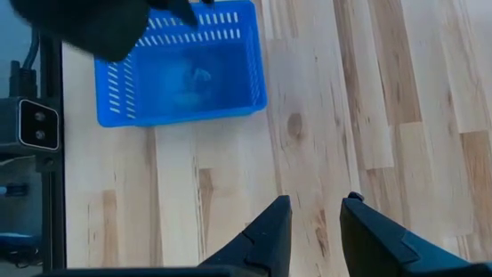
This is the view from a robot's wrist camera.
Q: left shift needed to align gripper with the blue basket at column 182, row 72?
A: Yes
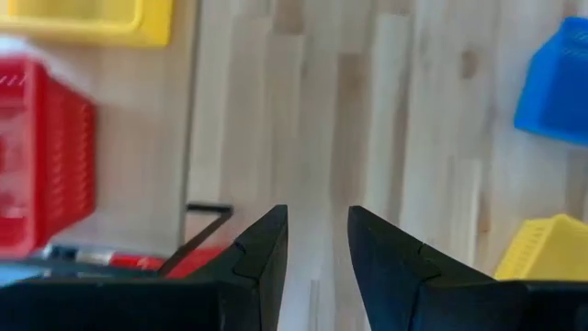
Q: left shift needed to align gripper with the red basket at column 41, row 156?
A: Yes
